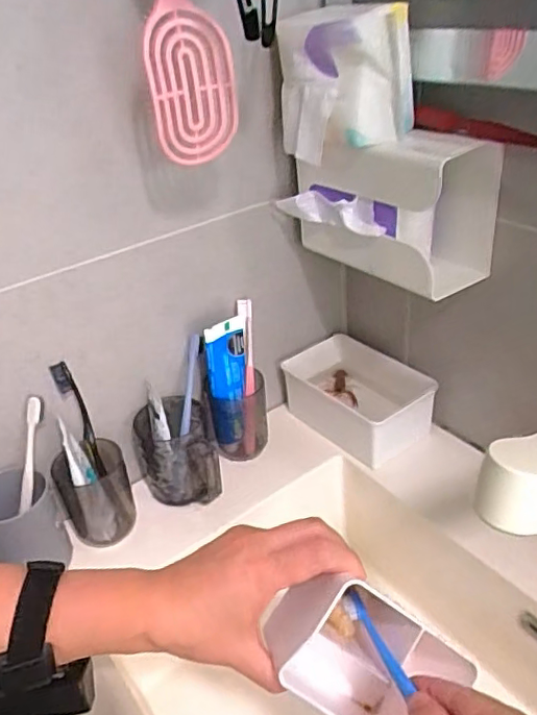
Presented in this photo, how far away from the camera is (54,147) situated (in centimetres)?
51.8

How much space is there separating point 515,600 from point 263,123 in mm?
537

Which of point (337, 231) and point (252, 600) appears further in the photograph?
point (337, 231)

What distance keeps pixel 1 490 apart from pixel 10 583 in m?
0.216

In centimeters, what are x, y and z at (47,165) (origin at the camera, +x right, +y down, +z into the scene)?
(-18.9, -16.5, 51.6)

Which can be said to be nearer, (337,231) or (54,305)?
(54,305)

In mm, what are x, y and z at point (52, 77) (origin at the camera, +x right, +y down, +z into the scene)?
(-180, -233, 503)

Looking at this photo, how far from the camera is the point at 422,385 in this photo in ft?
2.373

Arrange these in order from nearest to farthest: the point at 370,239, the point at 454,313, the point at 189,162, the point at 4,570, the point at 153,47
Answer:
the point at 4,570 < the point at 153,47 < the point at 189,162 < the point at 370,239 < the point at 454,313

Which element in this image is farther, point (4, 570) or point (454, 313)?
point (454, 313)

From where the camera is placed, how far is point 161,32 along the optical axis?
453 millimetres

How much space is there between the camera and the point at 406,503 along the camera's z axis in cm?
66.2

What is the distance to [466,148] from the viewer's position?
0.522 metres

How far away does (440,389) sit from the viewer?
72.4 centimetres

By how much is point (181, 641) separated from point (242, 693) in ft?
0.949

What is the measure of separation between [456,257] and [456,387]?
6.43 inches

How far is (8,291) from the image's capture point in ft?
1.735

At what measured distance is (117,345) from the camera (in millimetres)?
621

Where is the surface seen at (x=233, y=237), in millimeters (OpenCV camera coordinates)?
(-39, -133, 663)

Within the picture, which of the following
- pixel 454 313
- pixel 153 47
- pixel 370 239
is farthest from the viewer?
pixel 454 313

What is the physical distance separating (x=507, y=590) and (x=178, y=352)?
407 mm

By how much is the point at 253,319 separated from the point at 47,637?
17.07 inches

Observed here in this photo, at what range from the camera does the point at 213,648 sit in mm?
385
